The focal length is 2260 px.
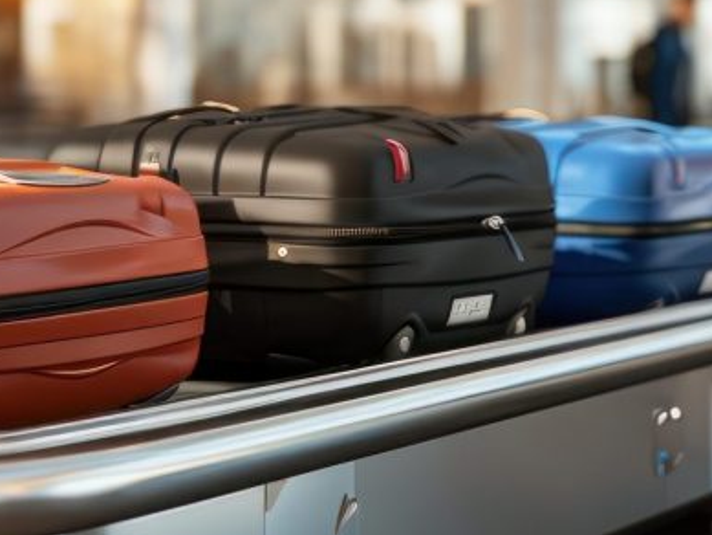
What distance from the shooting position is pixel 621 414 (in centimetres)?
378

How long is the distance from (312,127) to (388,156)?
172mm

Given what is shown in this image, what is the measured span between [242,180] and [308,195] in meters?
0.12

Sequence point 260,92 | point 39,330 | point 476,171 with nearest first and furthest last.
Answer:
1. point 39,330
2. point 476,171
3. point 260,92

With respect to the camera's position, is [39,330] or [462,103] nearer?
[39,330]

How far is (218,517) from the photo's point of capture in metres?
2.72

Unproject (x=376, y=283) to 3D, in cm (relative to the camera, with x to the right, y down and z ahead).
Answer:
(3, 2, 346)

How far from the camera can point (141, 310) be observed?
2.95 metres

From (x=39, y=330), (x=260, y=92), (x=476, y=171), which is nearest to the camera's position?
(x=39, y=330)

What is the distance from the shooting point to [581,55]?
31.1 metres

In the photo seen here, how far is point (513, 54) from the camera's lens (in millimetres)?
12887

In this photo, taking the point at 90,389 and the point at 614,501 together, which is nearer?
the point at 90,389

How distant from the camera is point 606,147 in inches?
172

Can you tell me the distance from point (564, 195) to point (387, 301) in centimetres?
102

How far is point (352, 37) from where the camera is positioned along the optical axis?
95.8 feet

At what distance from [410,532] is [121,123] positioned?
0.94 meters

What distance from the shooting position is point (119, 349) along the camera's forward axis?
115 inches

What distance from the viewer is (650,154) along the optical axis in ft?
14.3

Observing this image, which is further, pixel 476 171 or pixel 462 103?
pixel 462 103

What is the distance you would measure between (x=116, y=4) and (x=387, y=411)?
101 feet

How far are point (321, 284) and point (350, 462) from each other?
0.53 meters

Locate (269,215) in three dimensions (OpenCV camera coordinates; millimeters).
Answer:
(-132, -80, 3458)

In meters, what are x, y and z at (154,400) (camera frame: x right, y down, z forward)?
(-0.28, 0.18, 3.12)
